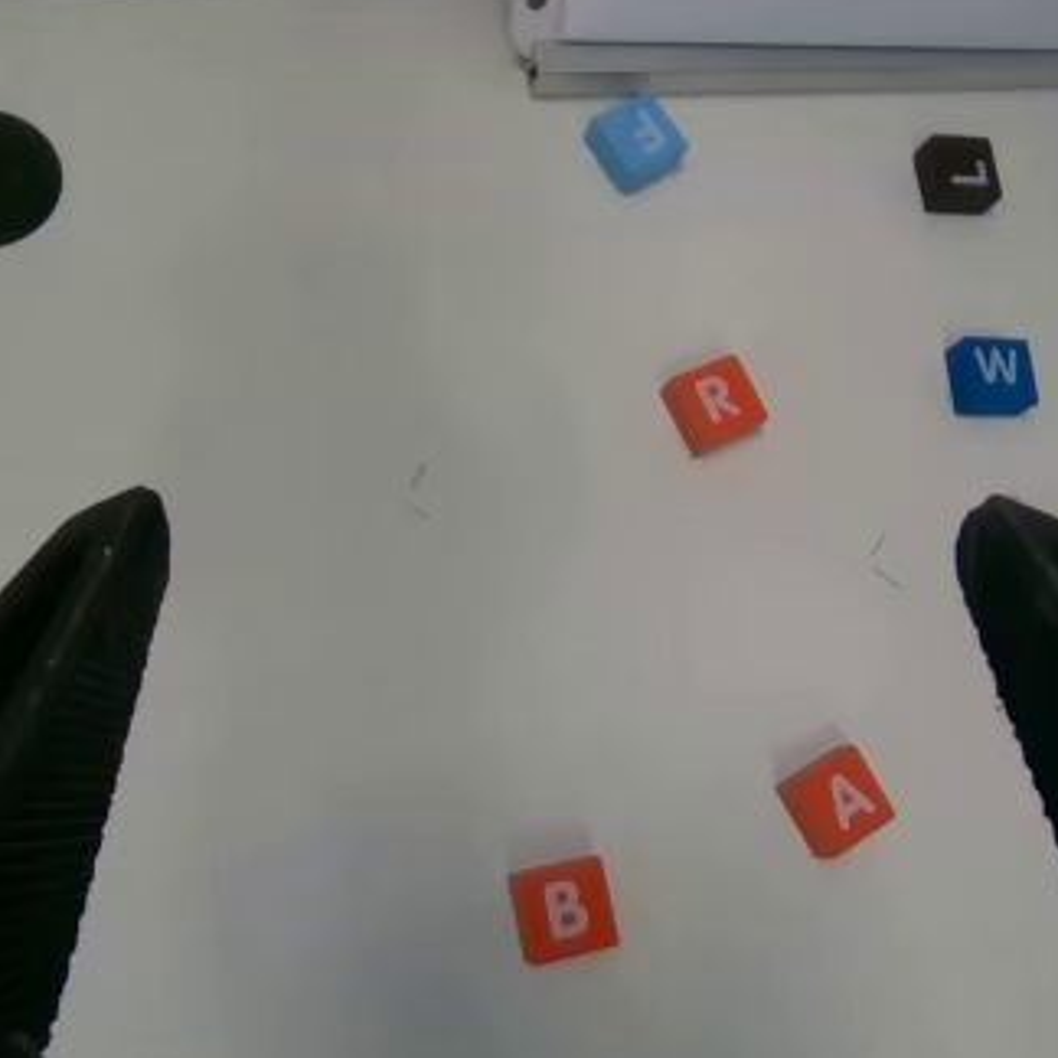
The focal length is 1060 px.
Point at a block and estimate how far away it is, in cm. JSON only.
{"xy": [563, 893], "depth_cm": 34.4}
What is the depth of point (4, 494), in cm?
35.7
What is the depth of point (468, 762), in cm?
36.4
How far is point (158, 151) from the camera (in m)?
0.400
